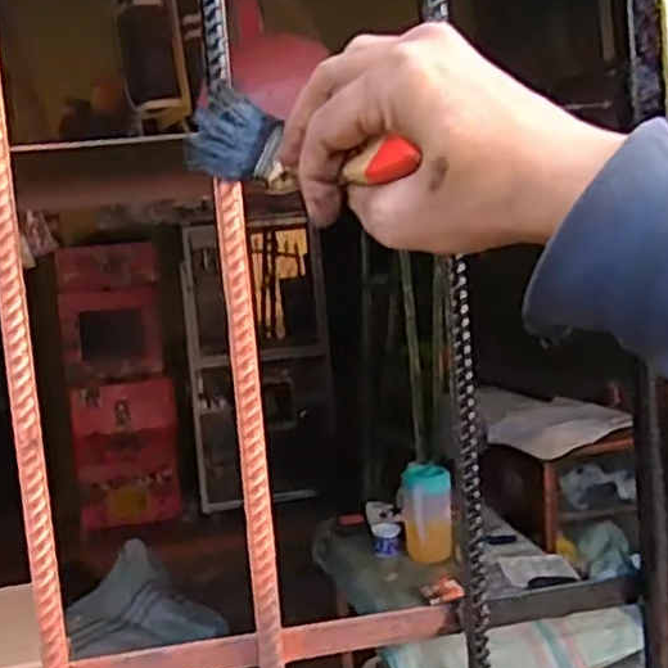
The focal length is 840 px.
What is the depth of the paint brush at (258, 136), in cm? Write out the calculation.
Opposite edges: (196, 111), (407, 176)
Physical span across the view: about 9.8 cm
Span in pixels = sqrt((407 - 196)^2 + (176 - 111)^2) = 221 px
Depth = focal length * physical span / span in pixels = 840 * 9.8 / 221 = 37.2 cm
